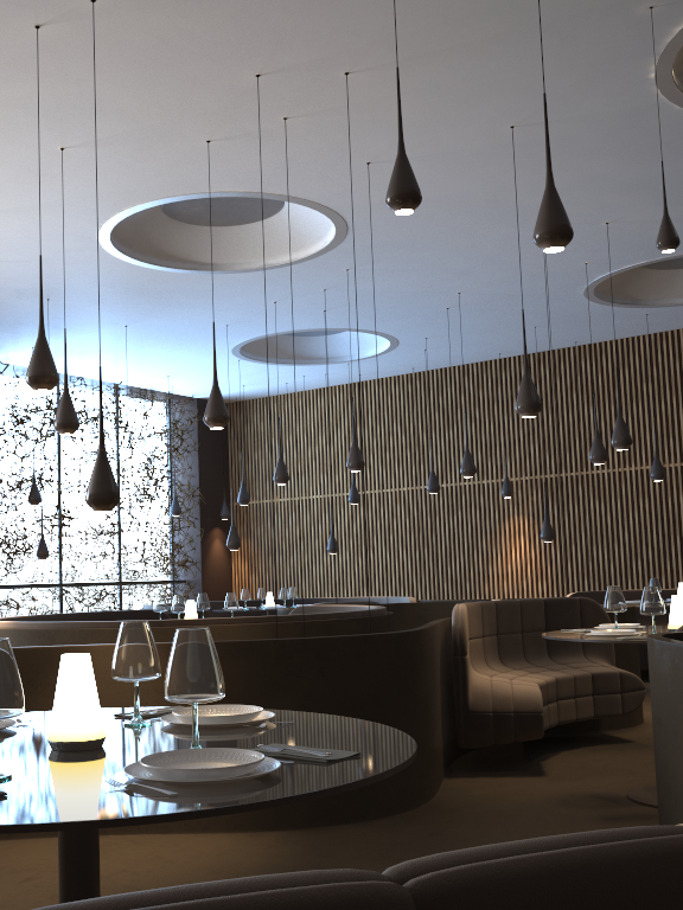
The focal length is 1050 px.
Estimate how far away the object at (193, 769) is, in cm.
221.0
